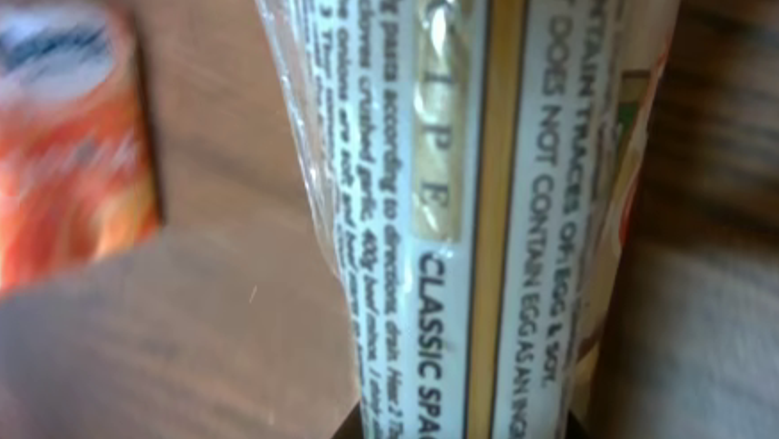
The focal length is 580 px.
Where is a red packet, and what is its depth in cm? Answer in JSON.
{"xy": [22, 79], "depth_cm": 14.8}
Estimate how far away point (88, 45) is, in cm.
16.0
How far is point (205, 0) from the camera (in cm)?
15.4
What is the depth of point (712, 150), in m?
0.103
